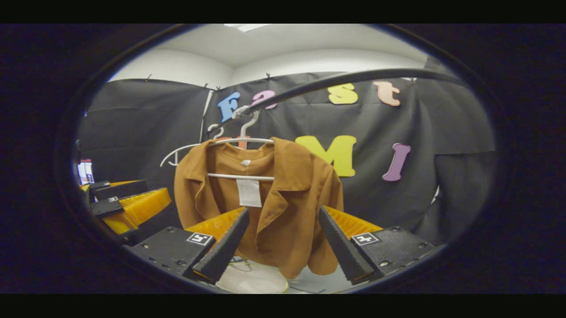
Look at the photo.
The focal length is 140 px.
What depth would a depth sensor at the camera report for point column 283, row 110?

Around 78.4 cm

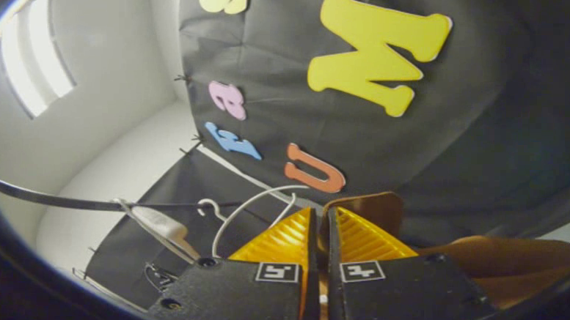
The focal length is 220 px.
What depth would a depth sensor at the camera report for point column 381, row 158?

Around 67.8 cm

